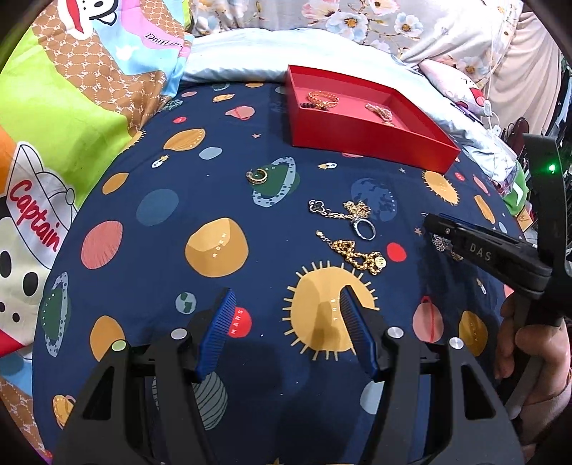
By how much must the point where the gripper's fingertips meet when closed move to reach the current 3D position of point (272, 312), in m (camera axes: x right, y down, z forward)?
(-0.009, 0.015, 0.001)

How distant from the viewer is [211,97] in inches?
12.20

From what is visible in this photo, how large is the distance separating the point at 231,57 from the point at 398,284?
525 millimetres

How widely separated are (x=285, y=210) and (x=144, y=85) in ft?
1.087

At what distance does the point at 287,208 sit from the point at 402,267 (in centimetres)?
10.8

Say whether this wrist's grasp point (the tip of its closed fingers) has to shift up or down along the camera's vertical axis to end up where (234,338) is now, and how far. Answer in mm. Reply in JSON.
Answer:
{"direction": "down", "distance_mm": 29}

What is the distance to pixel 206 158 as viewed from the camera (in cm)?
20.8

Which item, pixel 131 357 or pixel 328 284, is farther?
pixel 328 284

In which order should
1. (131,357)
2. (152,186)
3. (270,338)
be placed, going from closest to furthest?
(131,357) → (270,338) → (152,186)

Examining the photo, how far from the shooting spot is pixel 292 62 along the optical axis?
0.382 m

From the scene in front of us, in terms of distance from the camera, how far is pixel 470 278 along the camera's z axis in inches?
6.47

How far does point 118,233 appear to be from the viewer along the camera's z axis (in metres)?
0.145

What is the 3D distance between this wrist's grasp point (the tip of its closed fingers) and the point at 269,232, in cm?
5.0

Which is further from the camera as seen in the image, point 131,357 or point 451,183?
point 451,183

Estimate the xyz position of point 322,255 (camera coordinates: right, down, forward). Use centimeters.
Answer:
(2.7, 1.7, 16.0)

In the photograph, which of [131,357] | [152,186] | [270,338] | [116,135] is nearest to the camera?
[131,357]

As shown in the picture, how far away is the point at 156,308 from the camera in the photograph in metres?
0.119

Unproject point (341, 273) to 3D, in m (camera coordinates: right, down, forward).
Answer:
(0.040, 0.030, 0.153)

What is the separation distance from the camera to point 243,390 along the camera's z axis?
0.328 feet

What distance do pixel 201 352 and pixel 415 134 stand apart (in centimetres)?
28.4

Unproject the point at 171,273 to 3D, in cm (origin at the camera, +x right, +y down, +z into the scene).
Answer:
(-7.9, 2.8, 13.5)

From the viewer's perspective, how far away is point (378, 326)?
81 millimetres

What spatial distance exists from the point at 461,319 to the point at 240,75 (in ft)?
1.629

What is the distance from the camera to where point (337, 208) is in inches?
7.48

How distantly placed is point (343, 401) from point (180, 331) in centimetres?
10.3

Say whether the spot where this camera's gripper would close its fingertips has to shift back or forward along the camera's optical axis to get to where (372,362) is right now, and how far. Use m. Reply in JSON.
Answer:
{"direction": "back", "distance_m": 0.066}
